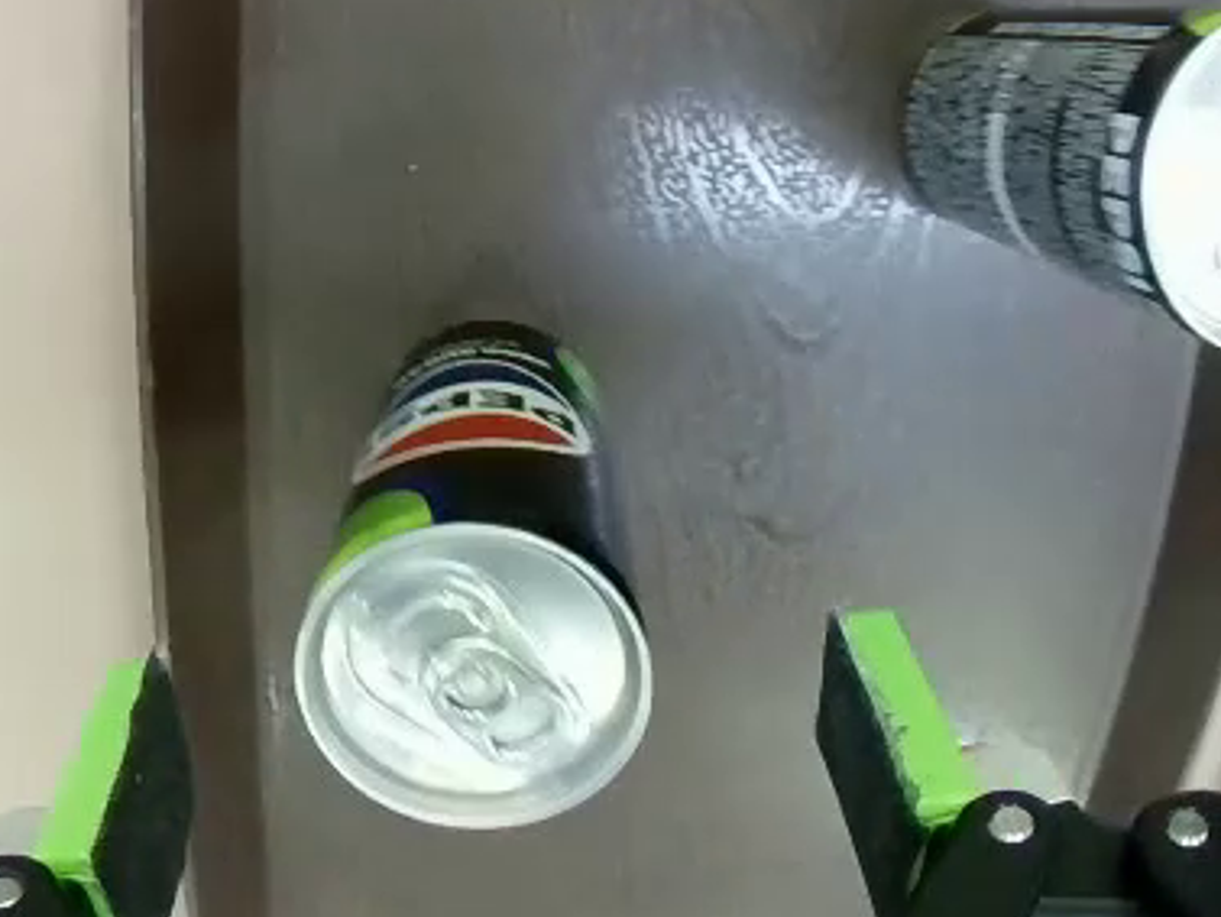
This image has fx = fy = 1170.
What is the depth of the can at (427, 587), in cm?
17.3
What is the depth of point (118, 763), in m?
0.11
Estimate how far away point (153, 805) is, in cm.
11.5
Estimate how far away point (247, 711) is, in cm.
30.1
